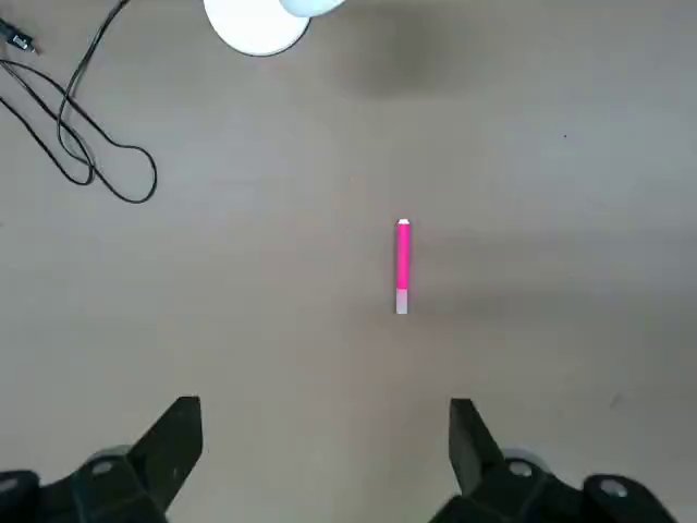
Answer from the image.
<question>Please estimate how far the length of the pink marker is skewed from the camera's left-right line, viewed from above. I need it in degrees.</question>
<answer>89 degrees</answer>
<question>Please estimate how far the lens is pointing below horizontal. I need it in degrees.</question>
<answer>82 degrees</answer>
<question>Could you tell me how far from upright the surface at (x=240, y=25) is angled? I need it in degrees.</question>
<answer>85 degrees</answer>
